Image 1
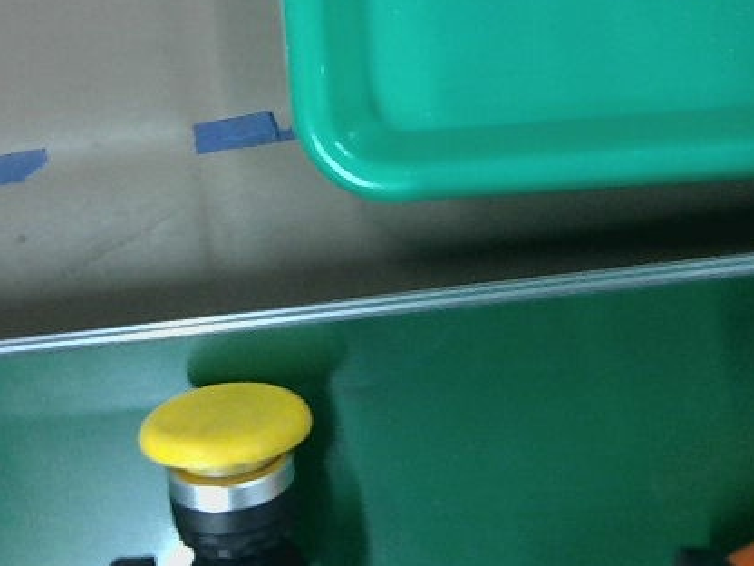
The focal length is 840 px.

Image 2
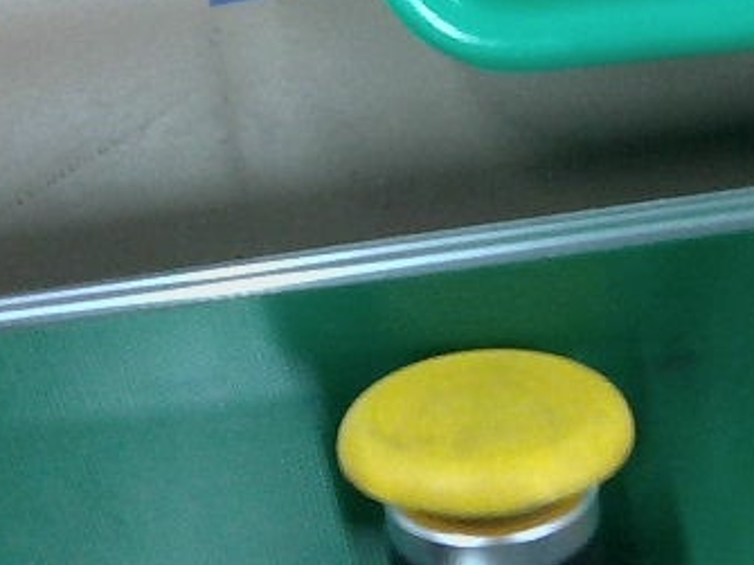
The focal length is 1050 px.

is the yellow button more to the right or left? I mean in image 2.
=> right
